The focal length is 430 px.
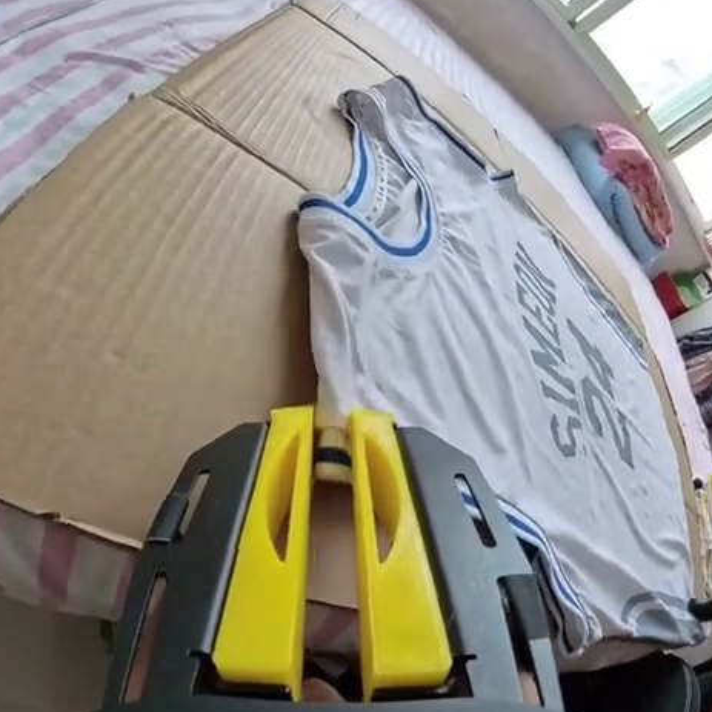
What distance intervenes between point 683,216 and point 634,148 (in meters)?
1.409

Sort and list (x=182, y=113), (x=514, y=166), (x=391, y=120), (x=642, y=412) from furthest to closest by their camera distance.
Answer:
1. (x=514, y=166)
2. (x=642, y=412)
3. (x=391, y=120)
4. (x=182, y=113)

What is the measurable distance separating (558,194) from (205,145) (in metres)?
1.547

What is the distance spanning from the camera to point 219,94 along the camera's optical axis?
1.426ft

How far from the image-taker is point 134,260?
0.885 ft

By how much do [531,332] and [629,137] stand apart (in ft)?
9.222

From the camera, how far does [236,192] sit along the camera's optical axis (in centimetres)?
36.7

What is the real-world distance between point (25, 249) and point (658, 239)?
3524 mm

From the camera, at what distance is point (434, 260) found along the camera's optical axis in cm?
53.5

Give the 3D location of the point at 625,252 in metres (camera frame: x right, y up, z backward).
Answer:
(1.738, 0.701, -2.499)

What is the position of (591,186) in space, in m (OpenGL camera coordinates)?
(1.546, 1.136, -2.544)

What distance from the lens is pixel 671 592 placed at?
2.328 ft

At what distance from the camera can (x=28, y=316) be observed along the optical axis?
20.7cm

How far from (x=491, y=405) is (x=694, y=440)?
1.972 metres

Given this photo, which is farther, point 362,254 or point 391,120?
point 391,120

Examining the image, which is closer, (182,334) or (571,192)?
(182,334)

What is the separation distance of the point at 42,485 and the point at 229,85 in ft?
1.603

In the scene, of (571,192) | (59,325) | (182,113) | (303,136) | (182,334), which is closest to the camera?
(59,325)

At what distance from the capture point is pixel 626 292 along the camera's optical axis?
5.360 ft

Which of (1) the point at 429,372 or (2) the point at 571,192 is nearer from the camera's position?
(1) the point at 429,372

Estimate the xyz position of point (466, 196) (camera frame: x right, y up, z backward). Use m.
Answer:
(0.205, 0.297, -0.768)

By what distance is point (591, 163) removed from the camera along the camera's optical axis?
2555mm

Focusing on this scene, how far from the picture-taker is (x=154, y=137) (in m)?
0.335
